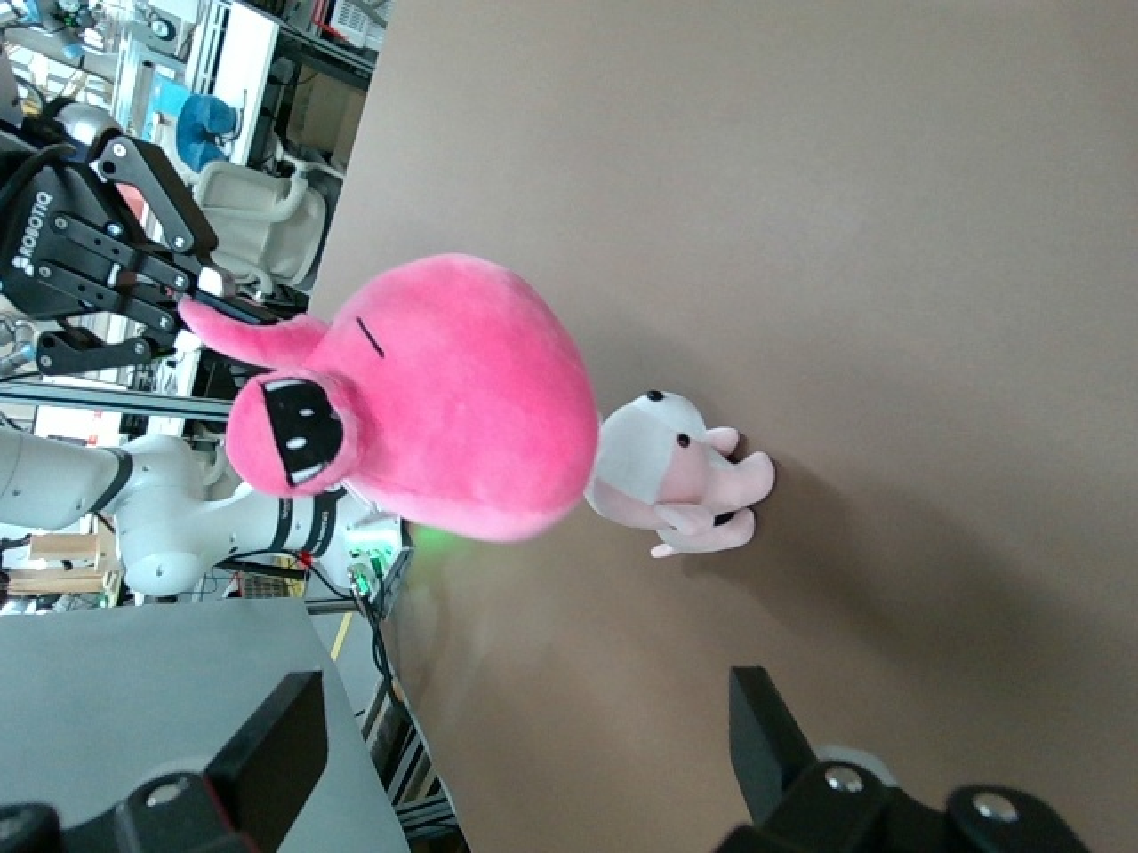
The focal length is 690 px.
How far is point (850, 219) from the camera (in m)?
0.579
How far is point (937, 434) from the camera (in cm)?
51.1
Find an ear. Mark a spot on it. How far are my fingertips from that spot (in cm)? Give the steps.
Where the fingertips would meet: at (528, 679), depth ≈ 16.4 cm
Ear: at (694, 519), depth ≈ 52.0 cm
Forward = object depth − fingertip depth = 52.0 − 16.4 = 35.6 cm
Right of the fingertips ≈ 10.2 cm
Down from the fingertips ≈ 0.9 cm
Straight-line distance = √(forward² + right² + down²) = √(35.6² + 10.2² + 0.9²) = 37.0 cm
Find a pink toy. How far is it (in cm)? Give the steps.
Pixel: (440, 398)
Opposite edges: (230, 441), (587, 378)
Apparent span = √((587 − 230)² + (441 − 378)²) = 363 px
Physical span ≈ 11.3 cm
Distance from the camera = focal length × physical span / apparent span = 690 × 11.3 / 363 = 21.5 cm
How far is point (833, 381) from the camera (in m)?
0.579
